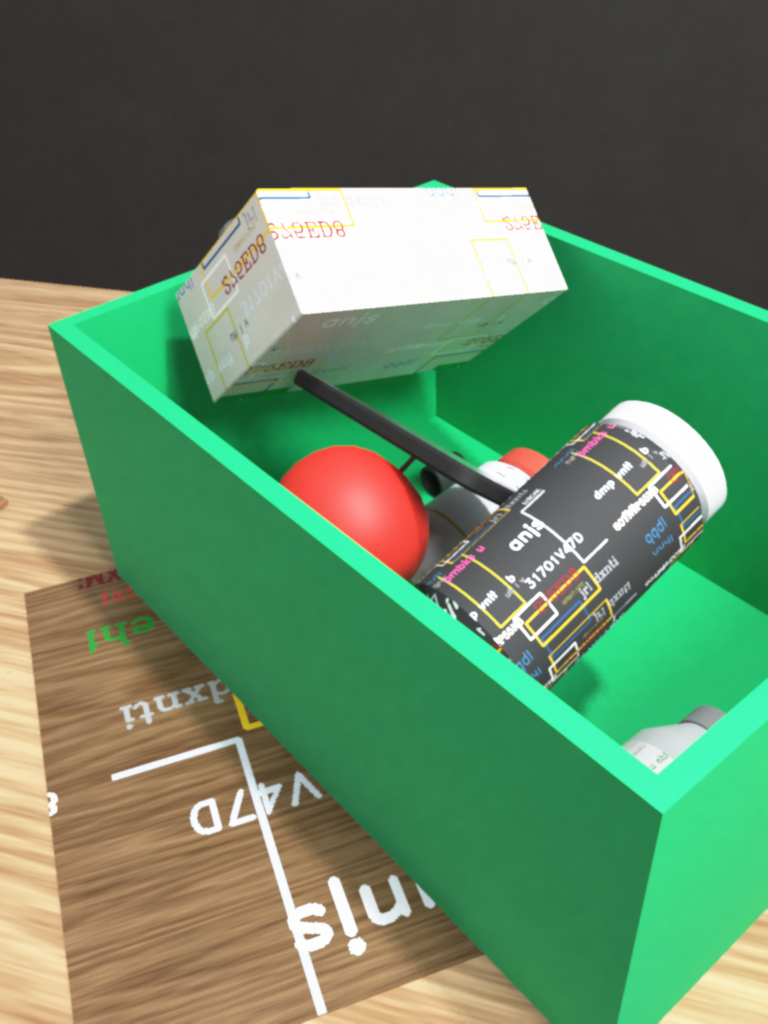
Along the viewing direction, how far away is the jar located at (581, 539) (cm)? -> Depth: 37.7cm.
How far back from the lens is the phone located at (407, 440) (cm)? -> Somewhere near 43.3cm.
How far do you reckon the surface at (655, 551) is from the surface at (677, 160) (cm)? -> Somewhere around 62.6cm.
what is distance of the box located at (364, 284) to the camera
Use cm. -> It's roughly 46.4cm from the lens.
